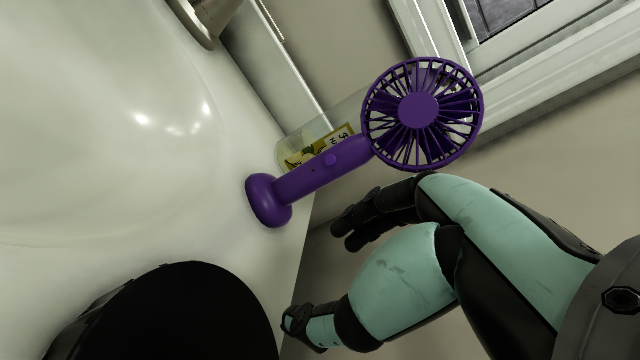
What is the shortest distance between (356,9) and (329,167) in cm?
26.4

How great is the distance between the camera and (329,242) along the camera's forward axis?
44.2cm

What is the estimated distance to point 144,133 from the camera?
0.267 meters

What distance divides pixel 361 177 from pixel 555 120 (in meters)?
0.290

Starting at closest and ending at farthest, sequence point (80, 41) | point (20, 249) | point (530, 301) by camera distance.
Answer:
1. point (530, 301)
2. point (20, 249)
3. point (80, 41)

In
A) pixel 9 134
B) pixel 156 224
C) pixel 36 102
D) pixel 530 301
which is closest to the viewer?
pixel 530 301

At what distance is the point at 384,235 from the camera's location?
1.229ft

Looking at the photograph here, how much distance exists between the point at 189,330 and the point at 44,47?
0.306 m

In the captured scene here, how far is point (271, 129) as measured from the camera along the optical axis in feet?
1.266

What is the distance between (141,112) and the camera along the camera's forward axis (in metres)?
0.273

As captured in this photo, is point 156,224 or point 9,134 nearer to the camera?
point 156,224

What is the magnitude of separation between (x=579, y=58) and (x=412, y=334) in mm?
426

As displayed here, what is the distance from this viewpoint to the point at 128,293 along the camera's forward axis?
10.3 centimetres

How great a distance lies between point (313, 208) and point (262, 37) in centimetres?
29.8

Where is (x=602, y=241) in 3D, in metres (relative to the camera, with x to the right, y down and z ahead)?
(0.229, 0.050, 0.211)

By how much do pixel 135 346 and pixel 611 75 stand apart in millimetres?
594

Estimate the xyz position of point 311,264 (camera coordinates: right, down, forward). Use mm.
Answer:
(-14, 136, 418)

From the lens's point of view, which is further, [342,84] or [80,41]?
[342,84]

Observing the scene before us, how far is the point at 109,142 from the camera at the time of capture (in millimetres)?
248

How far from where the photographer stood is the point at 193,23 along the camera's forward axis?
0.984ft

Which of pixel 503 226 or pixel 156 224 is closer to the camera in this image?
pixel 503 226

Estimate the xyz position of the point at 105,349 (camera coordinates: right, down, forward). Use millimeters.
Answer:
(-74, 58, 89)

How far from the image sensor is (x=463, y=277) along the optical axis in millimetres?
62
